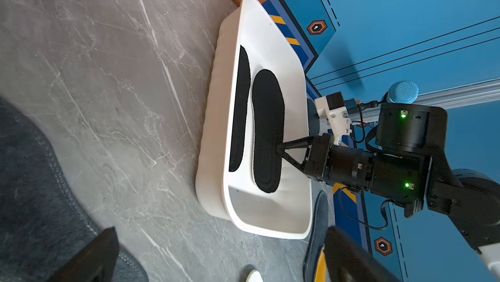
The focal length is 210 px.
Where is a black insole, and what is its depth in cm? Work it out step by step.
Pixel: (267, 97)
Edge pixels: (267, 69), (270, 192)
Apparent span = √((270 - 267)² + (192 - 69)²) = 123 px
Physical span ≈ 24.6 cm
Depth = focal length · physical span / apparent span = 210 · 24.6 / 123 = 42.0 cm
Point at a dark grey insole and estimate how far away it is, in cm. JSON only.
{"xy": [7, 223], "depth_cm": 15.4}
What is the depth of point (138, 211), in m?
0.23
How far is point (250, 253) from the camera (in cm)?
34.7
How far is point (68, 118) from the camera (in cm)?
19.8
